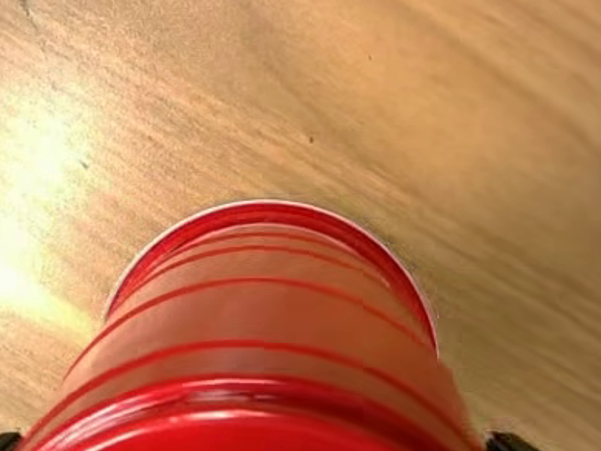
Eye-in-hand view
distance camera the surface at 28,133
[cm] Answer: roughly 16.5 cm
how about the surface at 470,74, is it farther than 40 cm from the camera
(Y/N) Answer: N
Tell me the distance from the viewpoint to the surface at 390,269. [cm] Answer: roughly 17.1 cm
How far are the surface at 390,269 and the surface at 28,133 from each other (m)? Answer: roughly 0.109 m
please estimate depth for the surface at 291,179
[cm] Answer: roughly 16.7 cm
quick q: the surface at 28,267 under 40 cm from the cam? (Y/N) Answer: Y
